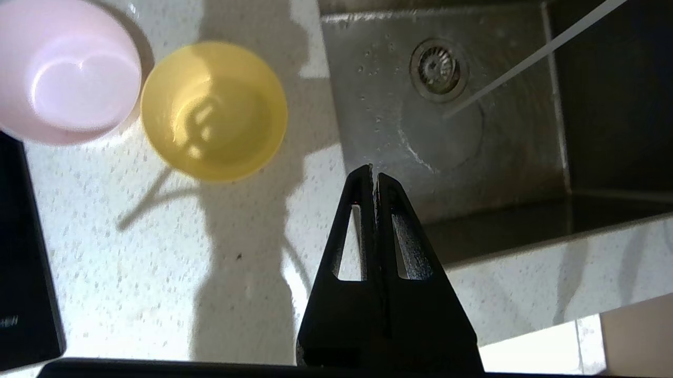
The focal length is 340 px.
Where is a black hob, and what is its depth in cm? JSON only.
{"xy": [31, 332], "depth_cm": 30.2}
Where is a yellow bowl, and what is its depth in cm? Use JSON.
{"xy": [213, 105], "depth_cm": 33.2}
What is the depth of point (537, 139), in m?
0.67
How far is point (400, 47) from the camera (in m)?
0.62
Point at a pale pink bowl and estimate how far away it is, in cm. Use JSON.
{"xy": [69, 53], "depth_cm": 30.3}
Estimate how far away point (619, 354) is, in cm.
129.0
